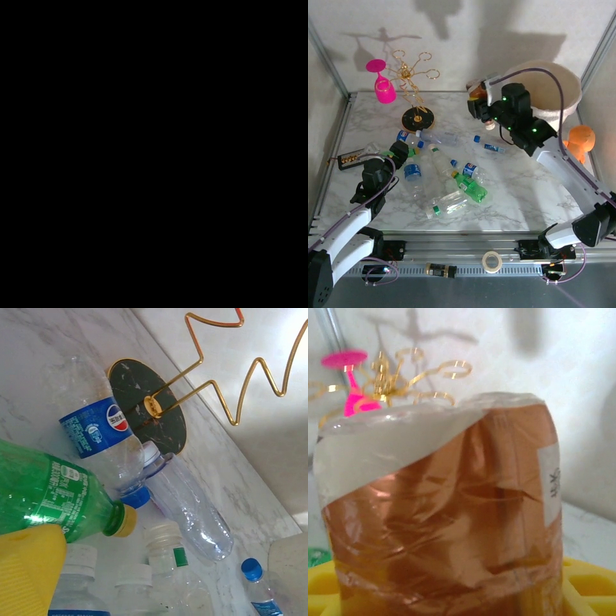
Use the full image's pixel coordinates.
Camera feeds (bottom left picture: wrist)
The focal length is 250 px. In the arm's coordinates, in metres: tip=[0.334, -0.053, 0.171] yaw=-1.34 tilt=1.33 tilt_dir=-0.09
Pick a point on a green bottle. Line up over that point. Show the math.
Green bottle: pixel (38, 493)
Where the gripper would land: (10, 586)
Gap right in the image ≈ -0.025 m, after correcting for the viewing angle (in raw pixels, the point is right of the landing spot)
Gap up in the image ≈ 0.042 m
Image right, in the arm's axes = (cos(yaw), sin(yaw)) = (cos(-1.34), sin(-1.34)) = (0.229, -0.973)
Image up, in the arm's axes = (-sin(yaw), cos(yaw)) = (0.973, 0.229)
Move = gap right × image right + gap up × image up = -0.025 × (0.229, -0.973) + 0.042 × (0.973, 0.229) = (0.035, 0.034) m
Goal = tip + move = (0.334, -0.053) + (0.035, 0.034) = (0.369, -0.019) m
Length of the move = √(0.035² + 0.034²) = 0.049 m
Lined up before moving (within 0.02 m)? 0.049 ≥ 0.02, so no
